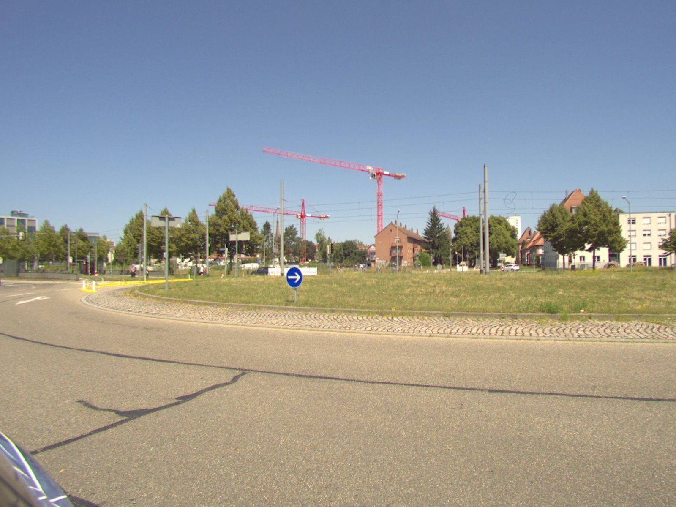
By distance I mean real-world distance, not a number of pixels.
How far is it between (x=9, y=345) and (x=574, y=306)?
39.2ft

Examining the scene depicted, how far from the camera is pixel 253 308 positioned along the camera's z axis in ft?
38.8

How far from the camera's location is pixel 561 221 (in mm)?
71090

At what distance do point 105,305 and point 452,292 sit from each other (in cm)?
1209

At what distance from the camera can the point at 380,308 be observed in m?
10.6

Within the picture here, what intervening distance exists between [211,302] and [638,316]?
11322 mm

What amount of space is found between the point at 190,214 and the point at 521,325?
260 ft

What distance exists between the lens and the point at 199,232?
7160 cm

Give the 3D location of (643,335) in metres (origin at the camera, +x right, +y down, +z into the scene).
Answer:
(5.37, 1.40, 7.15)

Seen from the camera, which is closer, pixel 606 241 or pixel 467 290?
pixel 467 290

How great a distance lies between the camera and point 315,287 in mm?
18751

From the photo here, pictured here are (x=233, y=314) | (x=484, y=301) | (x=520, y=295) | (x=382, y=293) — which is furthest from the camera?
(x=382, y=293)

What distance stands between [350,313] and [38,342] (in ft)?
20.9

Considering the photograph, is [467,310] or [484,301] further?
[484,301]

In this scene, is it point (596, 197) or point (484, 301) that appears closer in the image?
point (484, 301)

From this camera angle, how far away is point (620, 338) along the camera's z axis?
6929 millimetres

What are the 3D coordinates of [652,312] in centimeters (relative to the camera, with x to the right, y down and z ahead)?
(674, 124, 873)

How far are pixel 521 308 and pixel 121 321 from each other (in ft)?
33.0

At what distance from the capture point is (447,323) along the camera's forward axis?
9.02 metres

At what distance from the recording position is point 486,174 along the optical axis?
107ft

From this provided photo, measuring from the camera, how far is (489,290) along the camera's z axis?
1523cm

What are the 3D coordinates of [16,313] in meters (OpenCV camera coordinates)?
(-10.25, 1.86, 13.99)

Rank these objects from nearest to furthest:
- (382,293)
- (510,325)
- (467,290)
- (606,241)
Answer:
1. (510,325)
2. (382,293)
3. (467,290)
4. (606,241)
